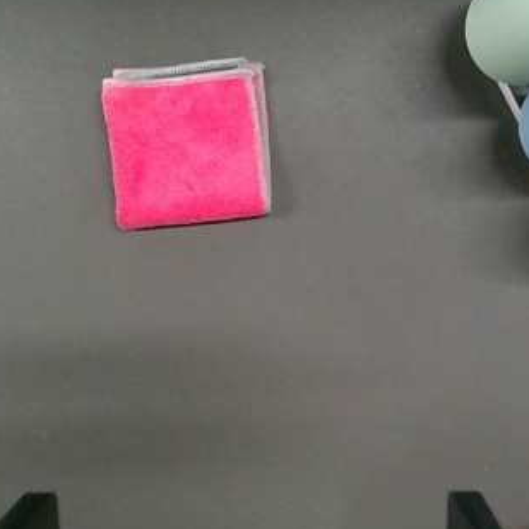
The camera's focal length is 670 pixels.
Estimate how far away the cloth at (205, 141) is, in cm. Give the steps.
Physical span ≈ 12.3 cm
Opposite edges: (109, 151), (270, 135)
Span in the image = √((270 − 109)² + (151 − 135)²) = 162 px
Depth = focal length × physical span / span in the image = 670 × 12.3 / 162 = 50.9 cm
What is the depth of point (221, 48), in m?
0.508
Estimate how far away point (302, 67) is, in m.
0.510
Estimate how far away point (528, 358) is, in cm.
54.9
